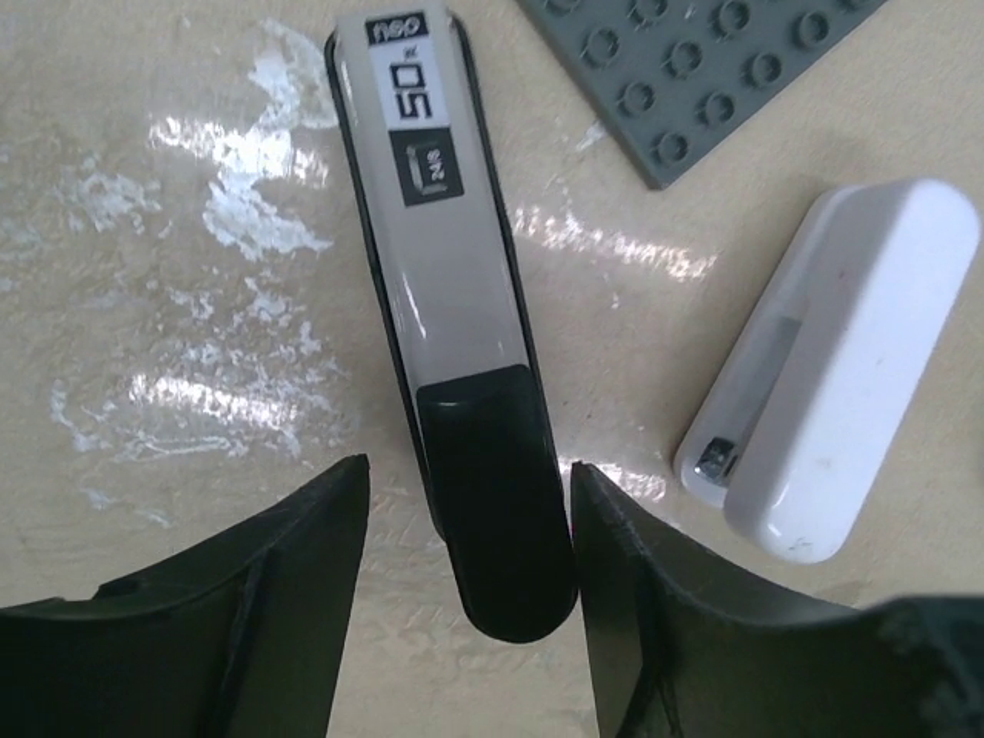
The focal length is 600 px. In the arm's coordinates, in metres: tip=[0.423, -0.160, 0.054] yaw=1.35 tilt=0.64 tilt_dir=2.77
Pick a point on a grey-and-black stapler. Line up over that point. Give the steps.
Grey-and-black stapler: at (438, 292)
Where the gripper would land: (468, 472)
Error right in the image ≈ -0.007 m
Error up in the image ≈ 0.046 m
Image right, in the arm's axes = (cos(yaw), sin(yaw)) = (cos(1.35), sin(1.35)) = (0.219, 0.976)
Image up, in the arm's axes = (-sin(yaw), cos(yaw)) = (-0.976, 0.219)
Move = error right × image right + error up × image up = -0.007 × (0.219, 0.976) + 0.046 × (-0.976, 0.219) = (-0.046, 0.003) m
Goal = tip + move = (0.423, -0.160) + (-0.046, 0.003) = (0.377, -0.157) m
Length of the move = √((-0.046)² + 0.003²) = 0.046 m
Lined up already (within 0.02 m)? 0.046 ≥ 0.02, so no
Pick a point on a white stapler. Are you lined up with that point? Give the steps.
White stapler: at (838, 362)
Where the gripper would land: (468, 472)
Error right in the image ≈ 0.090 m
Error up in the image ≈ 0.028 m
Image right, in the arm's axes = (cos(yaw), sin(yaw)) = (cos(1.35), sin(1.35)) = (0.219, 0.976)
Image up, in the arm's axes = (-sin(yaw), cos(yaw)) = (-0.976, 0.219)
Move = error right × image right + error up × image up = 0.090 × (0.219, 0.976) + 0.028 × (-0.976, 0.219) = (-0.008, 0.094) m
Goal = tip + move = (0.423, -0.160) + (-0.008, 0.094) = (0.415, -0.066) m
Length of the move = √((-0.008)² + 0.094²) = 0.094 m
Lined up (within 0.02 m)? 0.094 ≥ 0.02, so no
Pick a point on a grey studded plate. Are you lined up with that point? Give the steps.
Grey studded plate: at (708, 77)
Where the gripper would land: (468, 472)
Error right in the image ≈ 0.067 m
Error up in the image ≈ 0.100 m
Image right, in the arm's axes = (cos(yaw), sin(yaw)) = (cos(1.35), sin(1.35)) = (0.219, 0.976)
Image up, in the arm's axes = (-sin(yaw), cos(yaw)) = (-0.976, 0.219)
Move = error right × image right + error up × image up = 0.067 × (0.219, 0.976) + 0.100 × (-0.976, 0.219) = (-0.083, 0.087) m
Goal = tip + move = (0.423, -0.160) + (-0.083, 0.087) = (0.340, -0.073) m
Length of the move = √((-0.083)² + 0.087²) = 0.120 m
Lined up (within 0.02 m)? 0.120 ≥ 0.02, so no
